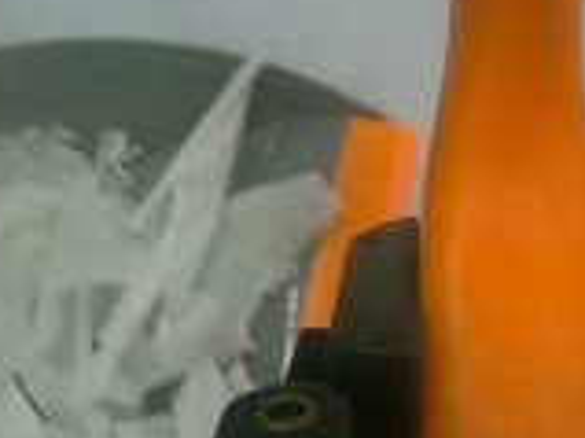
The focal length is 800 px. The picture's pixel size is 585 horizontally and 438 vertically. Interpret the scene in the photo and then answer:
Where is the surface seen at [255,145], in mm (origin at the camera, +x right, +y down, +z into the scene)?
(-8, -18, 203)

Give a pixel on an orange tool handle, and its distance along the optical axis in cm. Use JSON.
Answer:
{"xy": [527, 347], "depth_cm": 7.7}

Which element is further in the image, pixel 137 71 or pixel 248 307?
pixel 137 71

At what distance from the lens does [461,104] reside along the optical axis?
0.097 metres

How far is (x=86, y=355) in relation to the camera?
0.190 m

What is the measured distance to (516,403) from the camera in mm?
74

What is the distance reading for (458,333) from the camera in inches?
3.16

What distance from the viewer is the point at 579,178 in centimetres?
8.8

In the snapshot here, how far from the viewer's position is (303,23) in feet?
0.720

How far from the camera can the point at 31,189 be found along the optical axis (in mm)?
212

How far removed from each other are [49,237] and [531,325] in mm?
151

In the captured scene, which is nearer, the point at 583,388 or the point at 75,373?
the point at 583,388

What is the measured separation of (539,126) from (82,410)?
130 millimetres

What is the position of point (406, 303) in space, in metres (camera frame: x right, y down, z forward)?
(0.012, 0.009, 0.084)

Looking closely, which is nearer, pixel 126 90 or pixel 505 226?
pixel 505 226

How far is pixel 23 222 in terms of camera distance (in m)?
0.208

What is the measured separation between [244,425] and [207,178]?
134 millimetres
